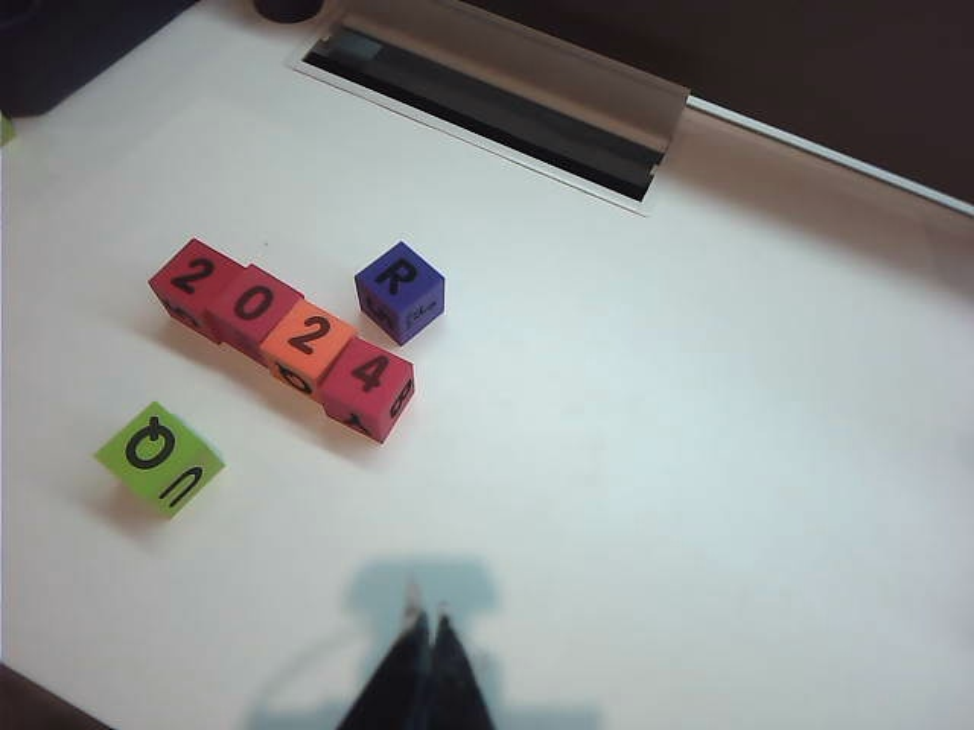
> Measured side to side, is the purple block at (399, 291) larger than 4 cm?
A. No
B. Yes
B.
> From this vantage point, how far off is the purple block at (399, 291)?
A. 53.6 cm
B. 113.5 cm
A.
> Of the white worktop and the green block at (160, 458), which lies nearer to the camera?
A. the white worktop
B. the green block
B.
